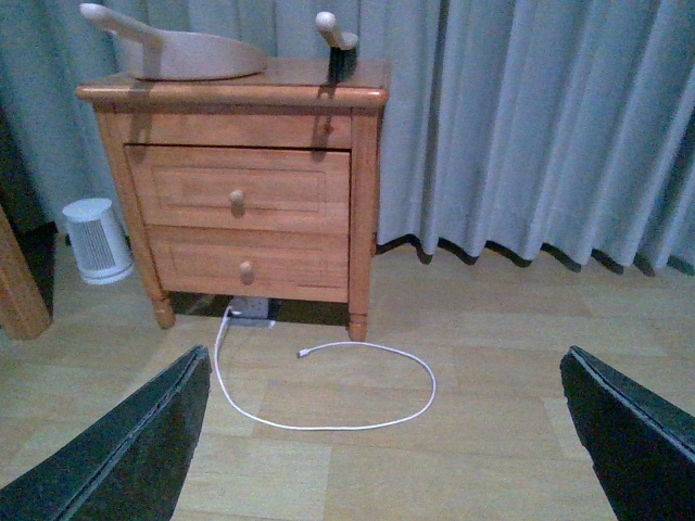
3D dist point (119, 407) to point (131, 181): 75.6 cm
depth to point (571, 370): 9.7 cm
point (178, 491) z distance from camera: 8.8 cm
measured depth of point (131, 181): 73.8 cm
deeper of point (591, 90) and point (119, 407): point (591, 90)
true distance point (178, 491) to point (571, 370): 8.9 cm
distance from camera to point (649, 348): 90.6 cm
